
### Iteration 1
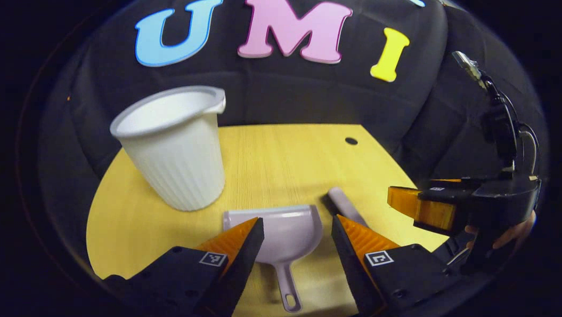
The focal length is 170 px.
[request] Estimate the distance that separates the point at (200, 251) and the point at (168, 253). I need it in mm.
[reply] Approx. 20mm
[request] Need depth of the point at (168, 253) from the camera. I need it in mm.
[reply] Approx. 63mm

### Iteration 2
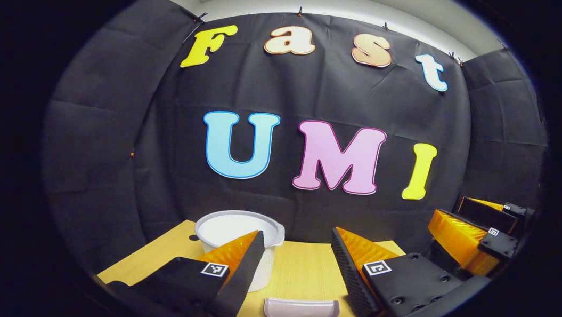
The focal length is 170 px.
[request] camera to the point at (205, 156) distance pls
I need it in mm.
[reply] Approx. 487mm
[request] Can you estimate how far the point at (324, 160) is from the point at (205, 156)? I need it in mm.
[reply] Approx. 353mm
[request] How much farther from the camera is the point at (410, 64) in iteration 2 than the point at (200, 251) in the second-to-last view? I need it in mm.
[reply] 289mm
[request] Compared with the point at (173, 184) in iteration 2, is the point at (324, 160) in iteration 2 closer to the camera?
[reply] Yes
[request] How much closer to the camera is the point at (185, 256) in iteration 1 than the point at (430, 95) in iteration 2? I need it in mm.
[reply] 292mm
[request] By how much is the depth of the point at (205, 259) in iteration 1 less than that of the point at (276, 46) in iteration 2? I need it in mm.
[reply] 349mm
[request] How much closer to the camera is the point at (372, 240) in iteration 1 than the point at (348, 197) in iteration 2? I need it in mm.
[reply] 374mm
